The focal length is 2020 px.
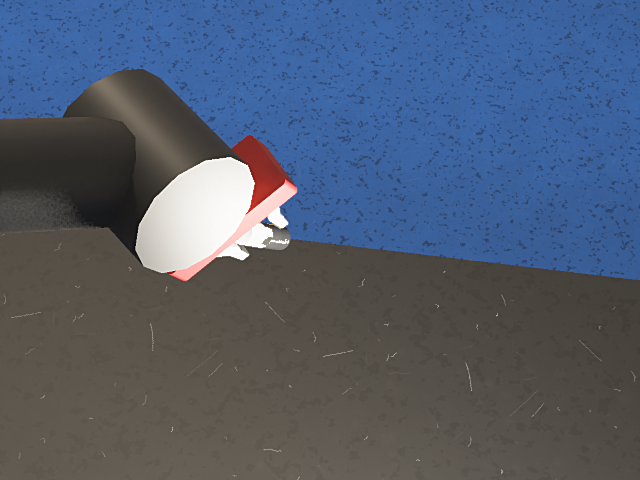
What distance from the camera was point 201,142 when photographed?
120.4cm

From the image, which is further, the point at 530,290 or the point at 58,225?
the point at 530,290

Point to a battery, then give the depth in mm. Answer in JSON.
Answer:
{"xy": [266, 237], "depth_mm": 1444}

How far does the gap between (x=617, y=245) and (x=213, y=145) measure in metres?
1.769

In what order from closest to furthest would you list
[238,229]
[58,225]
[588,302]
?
[58,225]
[238,229]
[588,302]

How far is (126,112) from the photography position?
1.215 m

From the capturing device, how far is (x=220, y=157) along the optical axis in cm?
119.8

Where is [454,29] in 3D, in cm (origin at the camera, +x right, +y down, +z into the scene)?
(21.3, -33.3, 320.0)

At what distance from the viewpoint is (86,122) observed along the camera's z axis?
1196 mm

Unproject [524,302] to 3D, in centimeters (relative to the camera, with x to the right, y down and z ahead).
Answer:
(19.1, 5.8, 189.1)

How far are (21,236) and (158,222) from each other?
0.769m

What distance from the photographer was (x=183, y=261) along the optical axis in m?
1.239

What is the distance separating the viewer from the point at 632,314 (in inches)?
74.08

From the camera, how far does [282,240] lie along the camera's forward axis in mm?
1470

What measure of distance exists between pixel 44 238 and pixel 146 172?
77.0 centimetres

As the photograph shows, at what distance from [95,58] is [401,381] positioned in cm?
145.1

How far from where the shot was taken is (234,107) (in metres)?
3.085

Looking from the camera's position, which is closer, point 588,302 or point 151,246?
point 151,246
